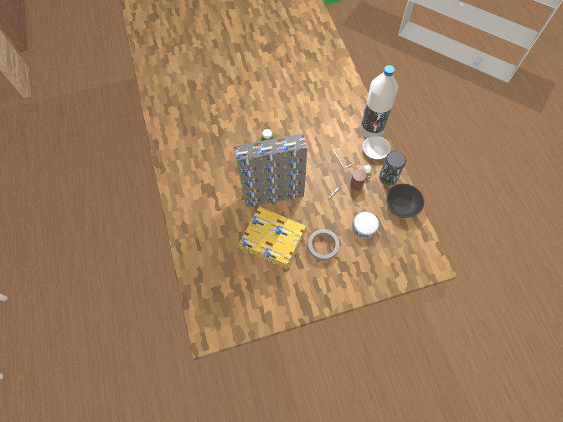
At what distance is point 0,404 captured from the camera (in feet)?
6.607

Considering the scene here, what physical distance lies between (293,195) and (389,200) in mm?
326

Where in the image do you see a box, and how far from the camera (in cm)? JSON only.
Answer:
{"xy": [272, 237], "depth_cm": 137.1}

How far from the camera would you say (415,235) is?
142.1 cm

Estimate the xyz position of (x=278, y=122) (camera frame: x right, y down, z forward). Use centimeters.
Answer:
(-1.1, -33.0, 162.0)

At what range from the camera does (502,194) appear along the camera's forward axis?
2431mm

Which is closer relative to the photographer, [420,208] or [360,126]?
[420,208]

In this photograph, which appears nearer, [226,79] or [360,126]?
[360,126]

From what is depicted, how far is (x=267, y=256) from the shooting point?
1350mm

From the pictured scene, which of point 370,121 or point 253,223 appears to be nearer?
point 253,223

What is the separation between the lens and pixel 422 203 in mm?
1435

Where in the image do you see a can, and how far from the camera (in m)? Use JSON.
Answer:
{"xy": [392, 167], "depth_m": 1.395}

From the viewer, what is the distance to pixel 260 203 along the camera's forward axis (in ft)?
4.829

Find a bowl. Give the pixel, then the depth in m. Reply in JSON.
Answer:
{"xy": [405, 200], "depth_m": 1.471}

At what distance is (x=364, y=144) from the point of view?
5.086 ft

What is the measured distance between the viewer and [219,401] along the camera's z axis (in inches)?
78.90

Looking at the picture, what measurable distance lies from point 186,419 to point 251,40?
5.538 feet

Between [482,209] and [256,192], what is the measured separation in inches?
61.44

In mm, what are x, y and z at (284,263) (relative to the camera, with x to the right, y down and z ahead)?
(9, 161, 1335)

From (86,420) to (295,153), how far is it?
5.346ft
